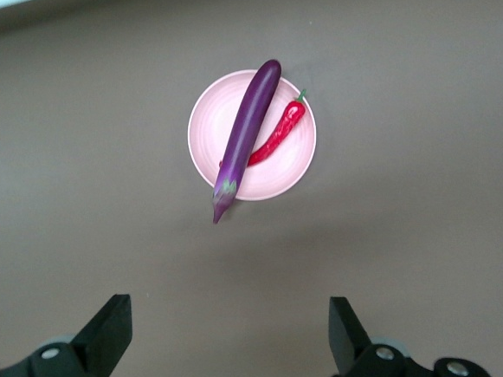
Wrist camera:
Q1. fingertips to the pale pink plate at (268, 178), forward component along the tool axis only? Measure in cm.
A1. 37.4 centimetres

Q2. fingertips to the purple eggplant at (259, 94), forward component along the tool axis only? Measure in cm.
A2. 32.9 centimetres

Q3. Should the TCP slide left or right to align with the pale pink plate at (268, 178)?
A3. right

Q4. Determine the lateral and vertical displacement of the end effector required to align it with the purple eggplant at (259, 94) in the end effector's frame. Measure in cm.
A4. 1.9 centimetres to the right / 15.0 centimetres up

